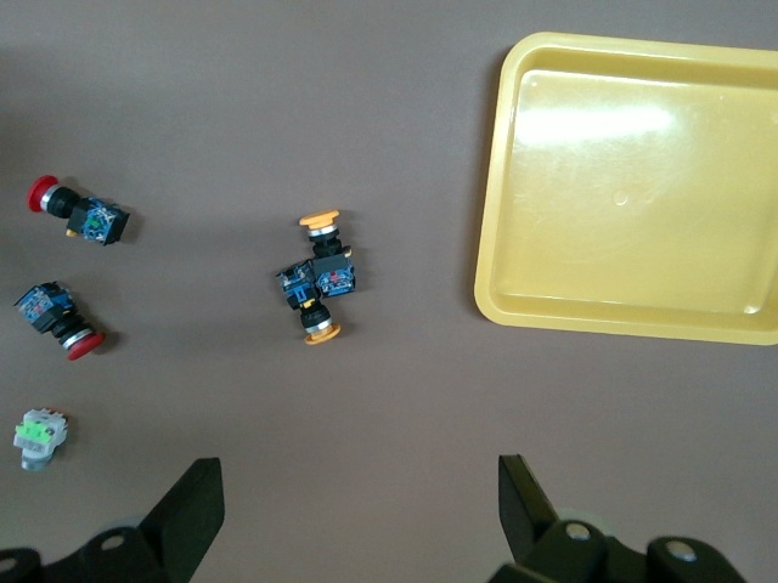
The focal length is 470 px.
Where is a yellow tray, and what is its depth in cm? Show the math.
Location: (630, 213)
Endpoints: (624, 332), (647, 42)
Size in pixels = √((647 − 624)² + (332 − 42)²) = 291 px
Physical size ≈ 26.3 cm
Depth = focal length × physical size ÷ size in pixels = 470 × 26.3 ÷ 291 = 42.5 cm
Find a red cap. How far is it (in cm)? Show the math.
Location: (44, 182)
Endpoints: (30, 207), (49, 175)
Size in pixels = √((49 − 30)² + (207 − 175)²) = 37 px
Physical size ≈ 3.6 cm
Depth = focal length × physical size ÷ size in pixels = 470 × 3.6 ÷ 37 = 45.7 cm
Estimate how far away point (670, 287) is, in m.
0.480
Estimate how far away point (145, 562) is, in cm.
9.4
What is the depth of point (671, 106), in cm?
43.6
